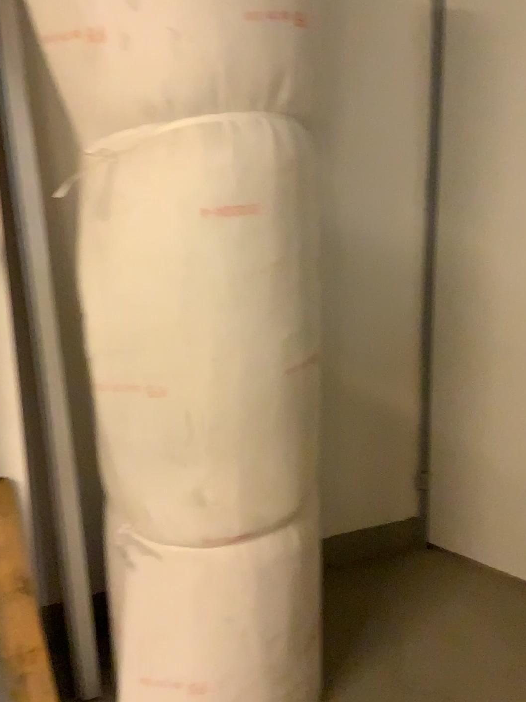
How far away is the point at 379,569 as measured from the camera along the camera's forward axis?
2.78 meters

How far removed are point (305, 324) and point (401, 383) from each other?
1048 mm

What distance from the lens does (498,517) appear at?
2648 mm

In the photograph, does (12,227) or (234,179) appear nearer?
(234,179)

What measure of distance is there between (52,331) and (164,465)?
677mm

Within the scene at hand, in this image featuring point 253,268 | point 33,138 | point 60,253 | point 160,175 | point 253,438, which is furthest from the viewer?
point 60,253

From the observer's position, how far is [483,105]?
2348 millimetres

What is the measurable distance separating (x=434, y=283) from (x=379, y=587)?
3.36ft

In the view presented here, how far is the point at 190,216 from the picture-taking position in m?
1.57

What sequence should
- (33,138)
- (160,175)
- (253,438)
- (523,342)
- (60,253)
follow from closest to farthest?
(160,175) → (253,438) → (33,138) → (60,253) → (523,342)

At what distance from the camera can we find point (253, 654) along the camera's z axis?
6.31 feet

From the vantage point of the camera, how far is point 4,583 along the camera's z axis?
1.83 m

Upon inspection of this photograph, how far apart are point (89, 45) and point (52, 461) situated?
1.16m

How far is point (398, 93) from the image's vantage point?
2465mm

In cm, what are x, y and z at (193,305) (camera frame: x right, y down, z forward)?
(-14, -9, 162)

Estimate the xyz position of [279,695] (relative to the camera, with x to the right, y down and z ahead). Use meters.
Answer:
(0.04, 0.86, 2.01)

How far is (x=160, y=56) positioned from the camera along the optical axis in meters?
1.48

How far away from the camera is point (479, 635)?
2420 mm

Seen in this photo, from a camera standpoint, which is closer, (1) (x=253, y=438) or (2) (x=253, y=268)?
(2) (x=253, y=268)

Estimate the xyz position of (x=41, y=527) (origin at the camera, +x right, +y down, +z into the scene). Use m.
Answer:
(-0.60, 0.48, 2.13)

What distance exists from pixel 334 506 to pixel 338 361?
535 millimetres

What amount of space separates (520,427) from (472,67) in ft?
3.61

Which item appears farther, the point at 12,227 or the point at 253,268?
the point at 12,227
